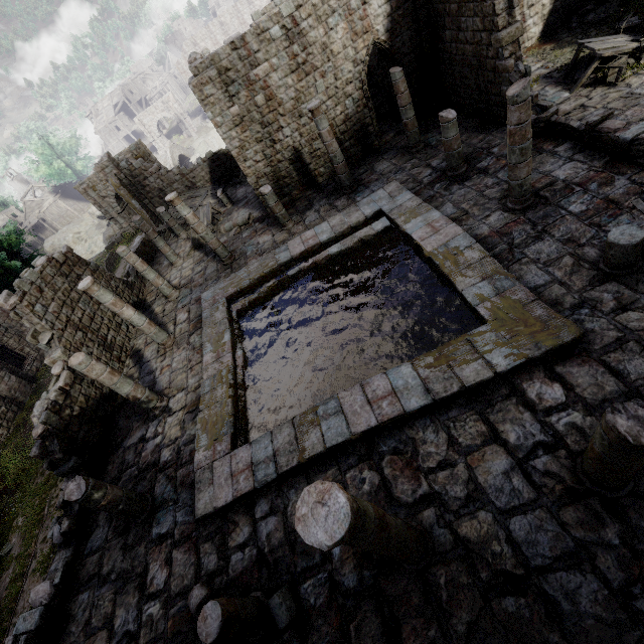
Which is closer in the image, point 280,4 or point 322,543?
point 322,543

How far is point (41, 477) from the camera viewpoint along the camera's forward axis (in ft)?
51.5

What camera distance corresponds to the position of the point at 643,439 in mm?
3863

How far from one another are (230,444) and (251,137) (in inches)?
535

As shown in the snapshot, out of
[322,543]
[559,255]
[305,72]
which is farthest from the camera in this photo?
[305,72]

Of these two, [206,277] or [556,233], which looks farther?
[206,277]

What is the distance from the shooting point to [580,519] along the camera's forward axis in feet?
17.1

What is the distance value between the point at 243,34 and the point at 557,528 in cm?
1833

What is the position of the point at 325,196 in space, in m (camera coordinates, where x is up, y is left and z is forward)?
(6.34, -0.18, 16.30)

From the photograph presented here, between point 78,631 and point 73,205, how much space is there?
256ft

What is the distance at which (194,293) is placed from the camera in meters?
16.0

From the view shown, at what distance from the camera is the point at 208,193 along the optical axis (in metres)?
24.2

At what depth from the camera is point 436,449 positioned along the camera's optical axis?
22.1ft

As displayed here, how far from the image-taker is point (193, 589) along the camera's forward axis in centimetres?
711

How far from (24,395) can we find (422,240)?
2671 centimetres

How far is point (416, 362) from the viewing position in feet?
25.7

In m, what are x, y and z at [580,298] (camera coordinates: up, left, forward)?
(0.55, -5.95, 7.42)

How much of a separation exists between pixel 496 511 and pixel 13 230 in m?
39.3

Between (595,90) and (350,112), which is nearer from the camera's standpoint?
(595,90)

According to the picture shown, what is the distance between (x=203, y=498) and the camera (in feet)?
27.2

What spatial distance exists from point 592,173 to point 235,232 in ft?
50.7

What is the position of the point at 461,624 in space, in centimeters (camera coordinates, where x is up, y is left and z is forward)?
(-477, -220, 508)

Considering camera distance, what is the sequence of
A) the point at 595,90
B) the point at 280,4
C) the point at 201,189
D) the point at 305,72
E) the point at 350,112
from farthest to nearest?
the point at 201,189 → the point at 280,4 → the point at 350,112 → the point at 305,72 → the point at 595,90
